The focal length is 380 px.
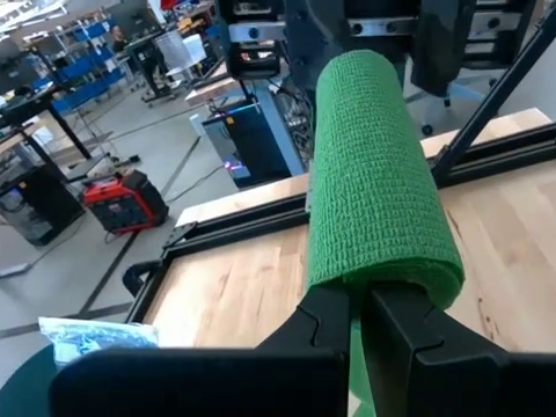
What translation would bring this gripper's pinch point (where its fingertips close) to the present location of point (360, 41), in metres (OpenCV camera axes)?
(0.028, -0.119, 0.110)

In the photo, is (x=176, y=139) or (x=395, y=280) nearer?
(x=395, y=280)

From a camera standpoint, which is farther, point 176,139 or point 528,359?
point 176,139

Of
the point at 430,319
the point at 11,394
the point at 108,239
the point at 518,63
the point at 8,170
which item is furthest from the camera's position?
the point at 8,170

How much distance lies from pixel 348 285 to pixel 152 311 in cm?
61.3

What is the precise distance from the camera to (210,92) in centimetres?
197.5

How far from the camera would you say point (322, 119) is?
0.136 meters

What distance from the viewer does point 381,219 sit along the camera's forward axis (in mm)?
92

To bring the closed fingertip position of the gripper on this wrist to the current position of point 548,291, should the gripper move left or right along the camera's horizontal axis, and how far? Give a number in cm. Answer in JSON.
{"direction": "right", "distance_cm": 27.0}

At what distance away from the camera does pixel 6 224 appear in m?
3.426

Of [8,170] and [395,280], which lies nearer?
[395,280]

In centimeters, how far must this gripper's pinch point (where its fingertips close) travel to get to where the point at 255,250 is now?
55.4

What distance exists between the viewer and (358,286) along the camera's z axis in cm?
8.5

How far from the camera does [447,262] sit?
86 millimetres

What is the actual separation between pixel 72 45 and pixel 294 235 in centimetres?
470.8

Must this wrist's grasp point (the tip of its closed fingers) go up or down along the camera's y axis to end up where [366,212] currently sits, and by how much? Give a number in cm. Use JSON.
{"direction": "up", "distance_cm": 1.9}

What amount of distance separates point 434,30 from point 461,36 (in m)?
0.016

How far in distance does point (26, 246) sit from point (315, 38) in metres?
3.895

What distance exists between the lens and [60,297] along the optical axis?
246.5cm

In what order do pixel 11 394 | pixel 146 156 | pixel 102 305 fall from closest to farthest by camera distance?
pixel 11 394 < pixel 102 305 < pixel 146 156

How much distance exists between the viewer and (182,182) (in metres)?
3.058

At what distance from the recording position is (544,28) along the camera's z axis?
1.436ft

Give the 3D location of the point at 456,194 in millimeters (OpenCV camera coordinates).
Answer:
(278, -23, 559)

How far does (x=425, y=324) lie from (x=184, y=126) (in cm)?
446.1

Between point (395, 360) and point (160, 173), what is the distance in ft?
11.573

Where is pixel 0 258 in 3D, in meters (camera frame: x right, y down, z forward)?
(-2.297, 0.421, 3.334)

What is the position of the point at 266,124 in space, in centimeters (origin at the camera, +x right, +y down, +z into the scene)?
(-6.3, -51.4, 232.5)
